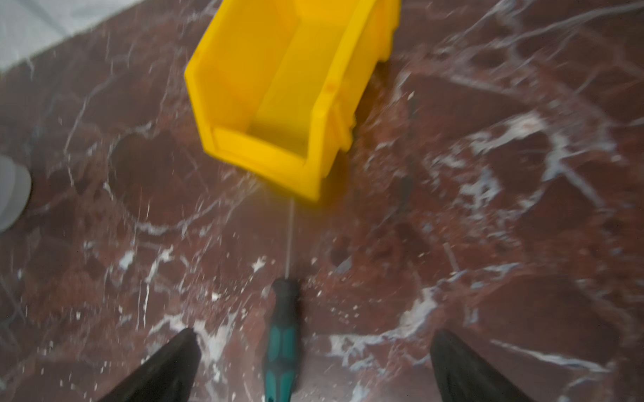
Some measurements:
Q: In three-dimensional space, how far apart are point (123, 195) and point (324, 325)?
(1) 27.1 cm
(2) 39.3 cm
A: 1
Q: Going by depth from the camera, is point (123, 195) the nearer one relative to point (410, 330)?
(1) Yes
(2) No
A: 2
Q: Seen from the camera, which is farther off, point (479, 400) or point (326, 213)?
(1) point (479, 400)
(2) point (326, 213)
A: 2
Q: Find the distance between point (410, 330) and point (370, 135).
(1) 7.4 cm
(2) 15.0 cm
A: 2
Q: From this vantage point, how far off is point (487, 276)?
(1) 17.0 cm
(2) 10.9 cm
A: 1
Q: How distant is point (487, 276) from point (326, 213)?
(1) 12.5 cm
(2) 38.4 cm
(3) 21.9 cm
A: 1
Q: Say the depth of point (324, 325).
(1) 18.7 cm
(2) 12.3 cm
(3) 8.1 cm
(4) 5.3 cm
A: 1
